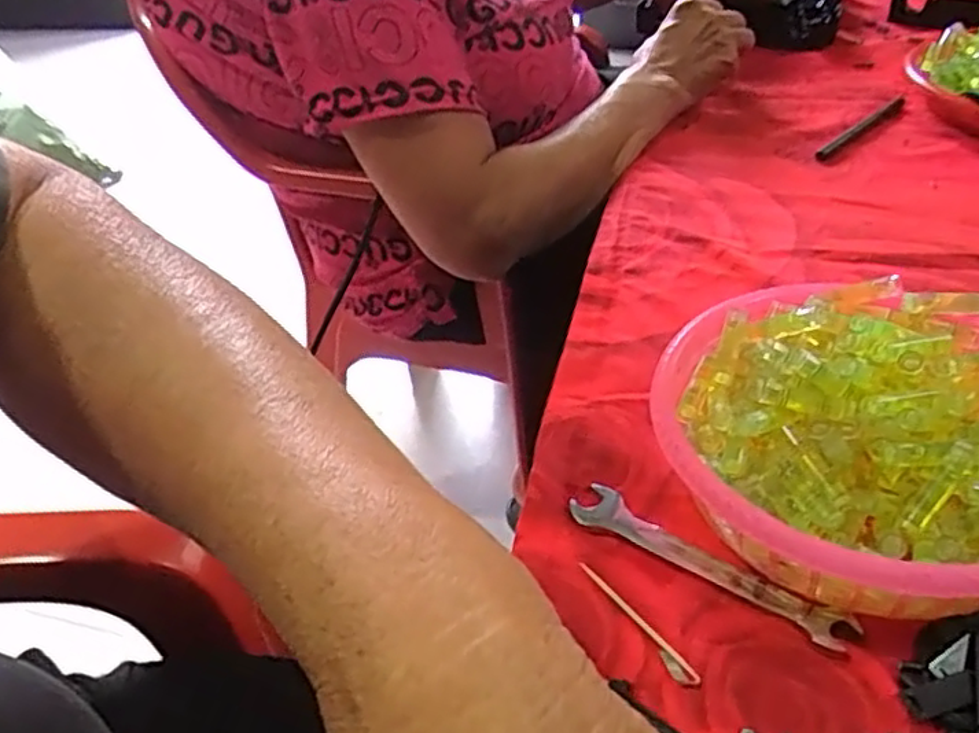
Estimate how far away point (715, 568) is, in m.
0.314
